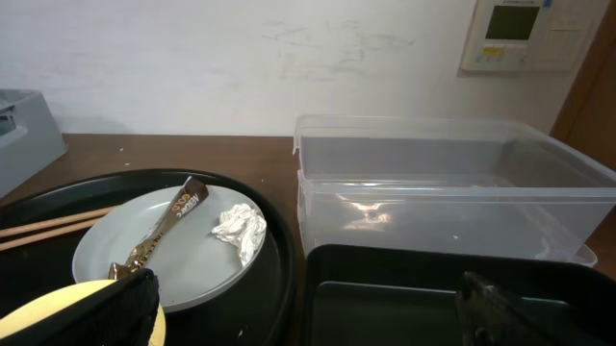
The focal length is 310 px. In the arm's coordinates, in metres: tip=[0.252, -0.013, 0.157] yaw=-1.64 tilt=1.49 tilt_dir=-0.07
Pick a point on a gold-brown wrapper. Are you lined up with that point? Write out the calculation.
Gold-brown wrapper: at (191, 195)
Where the gripper would land, going straight down: below the image
Offset right in the image ≈ -0.137 m
Offset up in the image ≈ 0.251 m
Image right, in the arm's axes = (cos(yaw), sin(yaw)) = (cos(-1.64), sin(-1.64)) = (-0.069, -0.998)
Image up, in the arm's axes = (-sin(yaw), cos(yaw)) = (0.998, -0.069)
Move = offset right · image right + offset up · image up = -0.137 · (-0.069, -0.998) + 0.251 · (0.998, -0.069) = (0.260, 0.119) m
Target = tip + move = (0.252, -0.013) + (0.260, 0.119) = (0.512, 0.106) m
Distance to move = √(0.260² + 0.119²) = 0.286 m
Lined up (within 0.02 m)? 0.286 ≥ 0.02, so no
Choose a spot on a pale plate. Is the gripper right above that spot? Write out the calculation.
Pale plate: at (195, 264)
Where the gripper would land, going straight down: below the image
Offset right in the image ≈ -0.108 m
Offset up in the image ≈ 0.165 m
Image right, in the arm's axes = (cos(yaw), sin(yaw)) = (cos(-1.64), sin(-1.64)) = (-0.069, -0.998)
Image up, in the arm's axes = (-sin(yaw), cos(yaw)) = (0.998, -0.069)
Move = offset right · image right + offset up · image up = -0.108 · (-0.069, -0.998) + 0.165 · (0.998, -0.069) = (0.172, 0.096) m
Target = tip + move = (0.252, -0.013) + (0.172, 0.096) = (0.424, 0.083) m
Distance to move = √(0.172² + 0.096²) = 0.197 m
Lined up (within 0.02 m)? 0.197 ≥ 0.02, so no
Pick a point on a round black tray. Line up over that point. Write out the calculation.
Round black tray: at (241, 318)
Where the gripper would land, going straight down: below the image
Offset right in the image ≈ -0.051 m
Offset up in the image ≈ 0.107 m
Image right, in the arm's axes = (cos(yaw), sin(yaw)) = (cos(-1.64), sin(-1.64)) = (-0.069, -0.998)
Image up, in the arm's axes = (-sin(yaw), cos(yaw)) = (0.998, -0.069)
Move = offset right · image right + offset up · image up = -0.051 · (-0.069, -0.998) + 0.107 · (0.998, -0.069) = (0.110, 0.044) m
Target = tip + move = (0.252, -0.013) + (0.110, 0.044) = (0.362, 0.031) m
Distance to move = √(0.110² + 0.044²) = 0.118 m
Lined up before the move (within 0.02 m)? 0.118 ≥ 0.02, so no
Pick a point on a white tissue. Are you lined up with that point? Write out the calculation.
White tissue: at (241, 230)
Where the gripper would land, going straight down: below the image
Offset right in the image ≈ -0.067 m
Offset up in the image ≈ 0.203 m
Image right, in the arm's axes = (cos(yaw), sin(yaw)) = (cos(-1.64), sin(-1.64)) = (-0.069, -0.998)
Image up, in the arm's axes = (-sin(yaw), cos(yaw)) = (0.998, -0.069)
Move = offset right · image right + offset up · image up = -0.067 · (-0.069, -0.998) + 0.203 · (0.998, -0.069) = (0.207, 0.053) m
Target = tip + move = (0.252, -0.013) + (0.207, 0.053) = (0.459, 0.040) m
Distance to move = √(0.207² + 0.053²) = 0.214 m
Lined up (within 0.02 m)? 0.214 ≥ 0.02, so no
